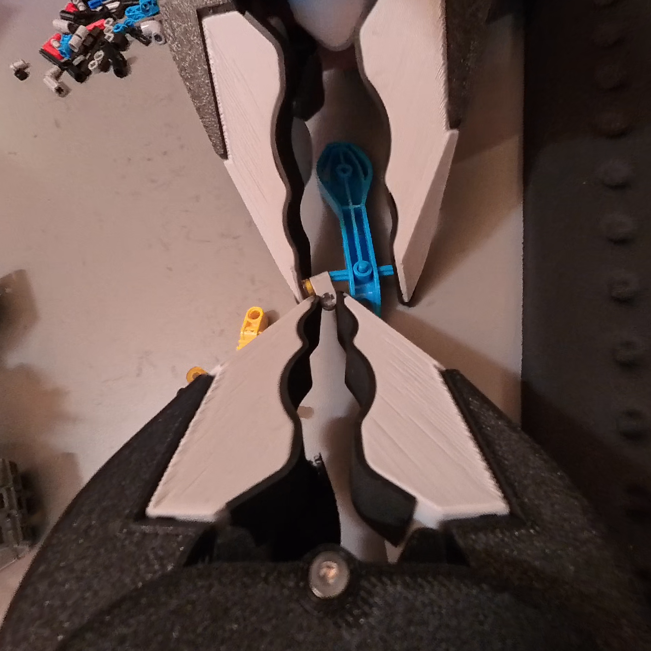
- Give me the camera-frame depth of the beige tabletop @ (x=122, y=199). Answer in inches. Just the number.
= 8.7
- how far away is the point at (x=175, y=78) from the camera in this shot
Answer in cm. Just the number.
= 24.0
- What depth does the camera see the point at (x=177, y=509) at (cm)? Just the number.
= 6.4
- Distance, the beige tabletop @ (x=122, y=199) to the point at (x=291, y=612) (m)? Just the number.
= 0.234
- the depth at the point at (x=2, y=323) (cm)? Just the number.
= 21.5
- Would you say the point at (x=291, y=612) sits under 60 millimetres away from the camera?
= yes
